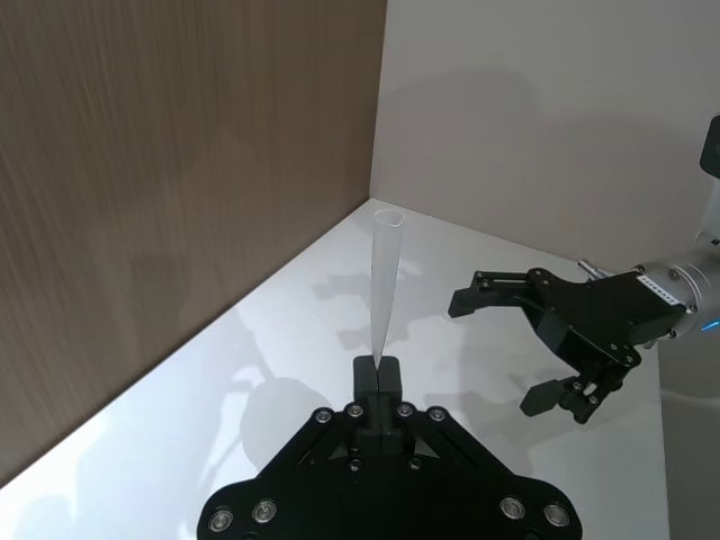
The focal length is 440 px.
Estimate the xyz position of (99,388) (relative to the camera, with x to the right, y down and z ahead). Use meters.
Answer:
(-0.253, 0.114, 0.428)

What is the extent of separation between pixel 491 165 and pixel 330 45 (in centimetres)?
30.4

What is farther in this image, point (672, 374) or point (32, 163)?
point (672, 374)

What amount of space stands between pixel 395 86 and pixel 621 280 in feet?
1.66

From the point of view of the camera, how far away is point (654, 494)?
401mm

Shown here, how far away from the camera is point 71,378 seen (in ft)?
1.29

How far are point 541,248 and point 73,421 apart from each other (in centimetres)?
67.6

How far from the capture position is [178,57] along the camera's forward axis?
1.226ft

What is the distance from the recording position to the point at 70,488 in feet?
1.22

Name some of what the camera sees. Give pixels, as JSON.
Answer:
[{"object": "straw", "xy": [383, 287]}]

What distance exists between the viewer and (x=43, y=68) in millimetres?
289

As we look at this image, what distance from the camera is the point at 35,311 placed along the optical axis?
1.125 ft

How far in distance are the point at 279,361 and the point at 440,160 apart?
0.42 meters

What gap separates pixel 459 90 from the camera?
65.3 centimetres

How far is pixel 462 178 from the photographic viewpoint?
726 mm

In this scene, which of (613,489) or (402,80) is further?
(402,80)

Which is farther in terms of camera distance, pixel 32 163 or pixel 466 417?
pixel 466 417

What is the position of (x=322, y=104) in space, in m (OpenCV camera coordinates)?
(-0.049, -0.225, 0.591)
